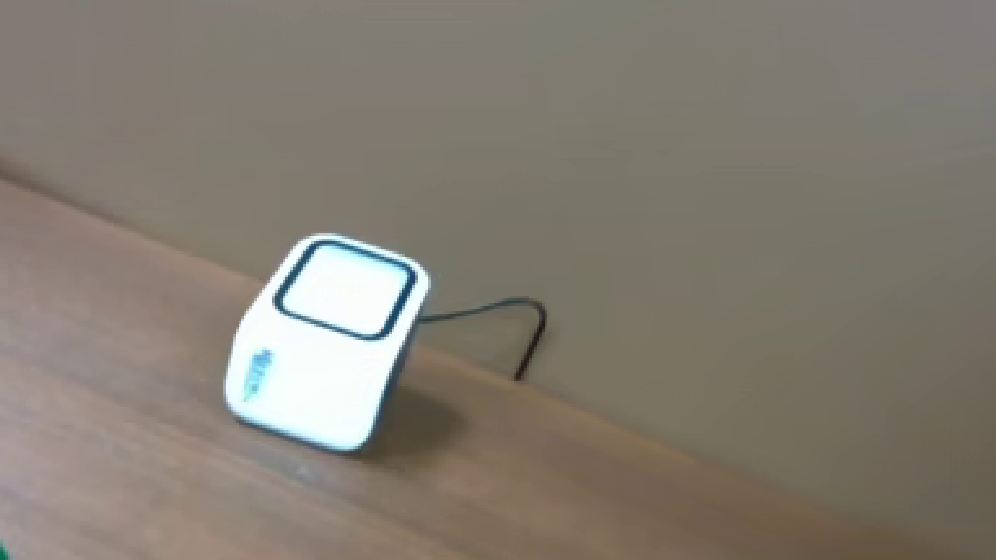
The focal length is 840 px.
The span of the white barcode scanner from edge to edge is 0.092 m.
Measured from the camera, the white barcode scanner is 0.477 m away.
